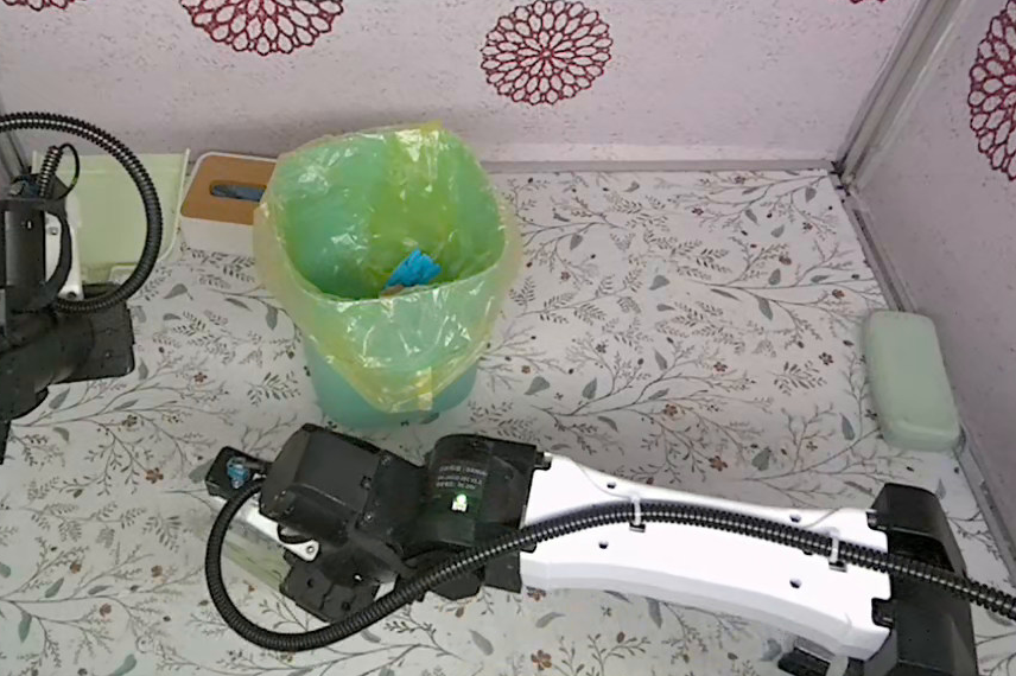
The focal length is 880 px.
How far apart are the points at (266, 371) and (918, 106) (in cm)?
90.3
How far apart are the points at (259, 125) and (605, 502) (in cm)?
85.2
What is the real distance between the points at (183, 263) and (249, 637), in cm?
67.3
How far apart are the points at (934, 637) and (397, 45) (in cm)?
88.6
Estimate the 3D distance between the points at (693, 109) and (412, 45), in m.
0.408
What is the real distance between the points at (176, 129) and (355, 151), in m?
0.426
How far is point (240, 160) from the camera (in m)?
1.172
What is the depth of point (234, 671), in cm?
82.4
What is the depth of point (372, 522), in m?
0.513
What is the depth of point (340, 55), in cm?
114.4
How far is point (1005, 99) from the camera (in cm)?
98.3
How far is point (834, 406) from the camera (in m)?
1.006
